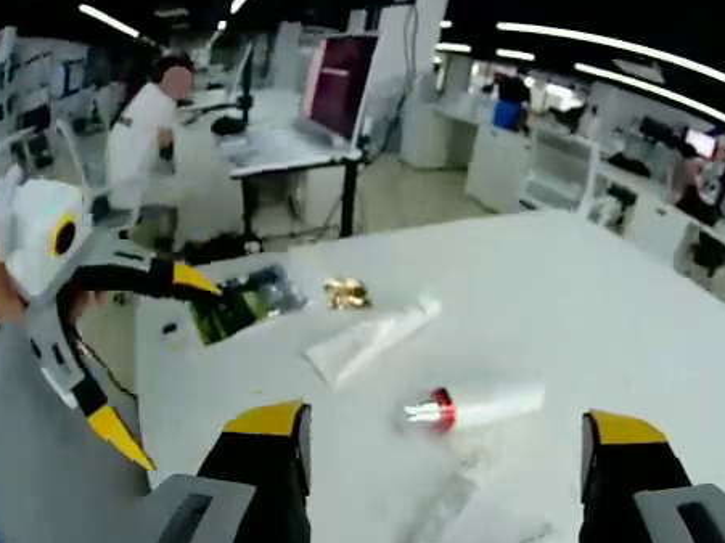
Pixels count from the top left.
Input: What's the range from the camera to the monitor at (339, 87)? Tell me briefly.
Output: About 638 millimetres from the camera.
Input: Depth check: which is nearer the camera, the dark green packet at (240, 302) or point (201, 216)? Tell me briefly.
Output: the dark green packet at (240, 302)
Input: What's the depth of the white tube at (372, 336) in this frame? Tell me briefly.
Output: Looks like 405 millimetres.
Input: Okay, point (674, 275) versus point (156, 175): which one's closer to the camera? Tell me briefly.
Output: Point (674, 275).
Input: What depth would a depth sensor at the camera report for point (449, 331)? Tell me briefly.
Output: Looks like 440 millimetres.
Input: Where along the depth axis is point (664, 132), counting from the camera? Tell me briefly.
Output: Close to 2789 millimetres.
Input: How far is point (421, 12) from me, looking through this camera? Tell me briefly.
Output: 3436 millimetres or so.
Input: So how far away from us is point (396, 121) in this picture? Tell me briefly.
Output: Looks like 3833 millimetres.
